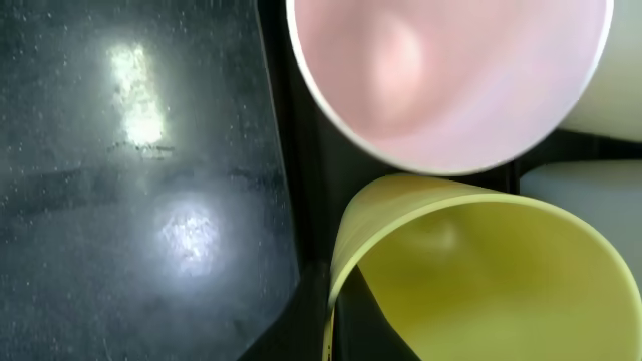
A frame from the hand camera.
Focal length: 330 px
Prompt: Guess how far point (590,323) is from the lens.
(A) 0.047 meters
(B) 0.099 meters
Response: B

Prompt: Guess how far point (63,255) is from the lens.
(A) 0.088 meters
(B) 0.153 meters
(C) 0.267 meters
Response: B

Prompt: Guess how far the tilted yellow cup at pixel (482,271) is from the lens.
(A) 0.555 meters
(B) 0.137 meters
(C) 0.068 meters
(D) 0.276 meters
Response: B

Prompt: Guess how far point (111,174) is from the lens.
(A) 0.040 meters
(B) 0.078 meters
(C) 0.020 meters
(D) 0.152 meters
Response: D

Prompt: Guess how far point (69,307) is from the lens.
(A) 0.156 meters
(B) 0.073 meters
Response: A

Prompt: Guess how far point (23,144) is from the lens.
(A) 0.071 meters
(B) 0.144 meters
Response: B

